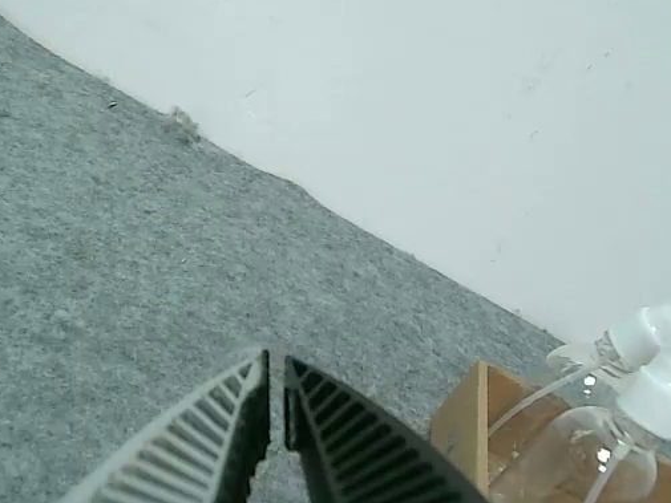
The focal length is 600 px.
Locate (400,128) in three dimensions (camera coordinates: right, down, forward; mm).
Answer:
(45, -85, 415)

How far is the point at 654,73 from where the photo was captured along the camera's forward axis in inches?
14.22

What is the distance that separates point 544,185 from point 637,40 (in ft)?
0.334

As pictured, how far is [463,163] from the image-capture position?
0.418 m

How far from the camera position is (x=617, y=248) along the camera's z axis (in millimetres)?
425

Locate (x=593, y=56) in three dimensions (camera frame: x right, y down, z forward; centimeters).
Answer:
(15.3, -11.6, 36.3)

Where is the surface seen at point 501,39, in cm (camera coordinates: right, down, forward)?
(10.0, -12.8, 37.0)

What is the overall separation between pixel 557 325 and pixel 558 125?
0.537 ft

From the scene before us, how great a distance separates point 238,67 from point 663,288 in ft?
1.118

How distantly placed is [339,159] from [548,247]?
0.163m

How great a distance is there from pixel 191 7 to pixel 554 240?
29.6cm

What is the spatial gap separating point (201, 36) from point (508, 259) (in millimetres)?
270

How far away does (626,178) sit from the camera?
398 millimetres

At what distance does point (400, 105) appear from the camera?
1.333ft

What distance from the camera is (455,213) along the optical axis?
0.440m

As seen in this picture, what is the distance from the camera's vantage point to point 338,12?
38.4cm

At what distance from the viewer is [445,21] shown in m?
0.372

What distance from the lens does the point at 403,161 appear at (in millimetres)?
428
